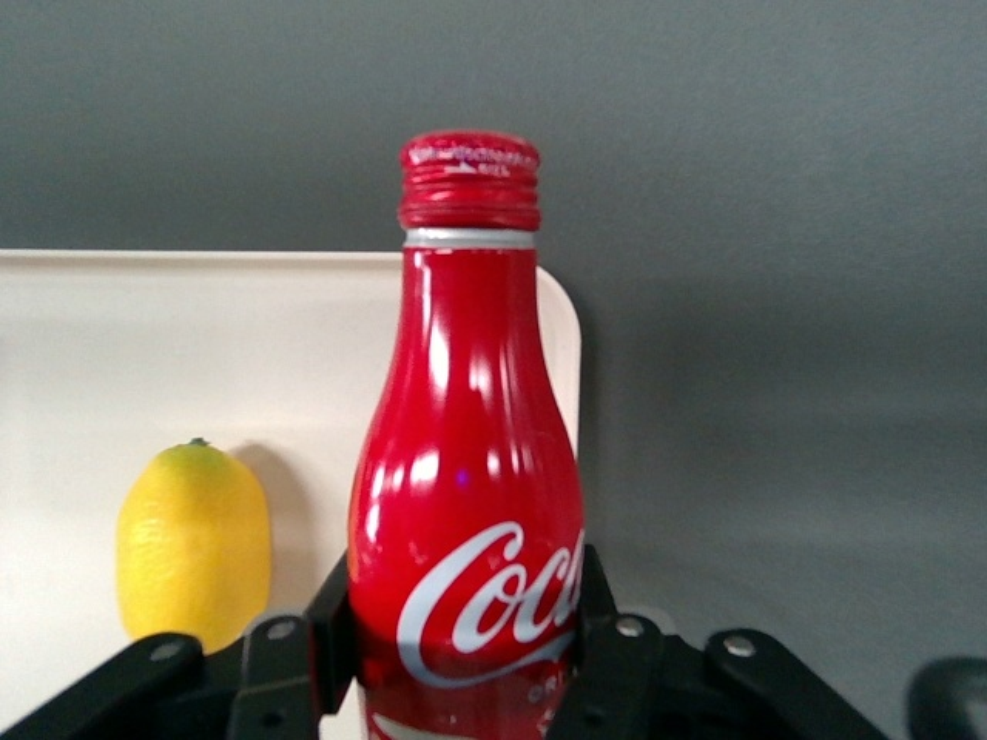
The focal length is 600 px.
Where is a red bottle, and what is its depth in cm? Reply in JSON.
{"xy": [464, 554], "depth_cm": 10.5}
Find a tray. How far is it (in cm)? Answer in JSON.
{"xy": [134, 353], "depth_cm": 24.9}
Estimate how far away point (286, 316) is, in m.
0.245
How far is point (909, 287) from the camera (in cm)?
22.6
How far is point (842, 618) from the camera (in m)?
0.226
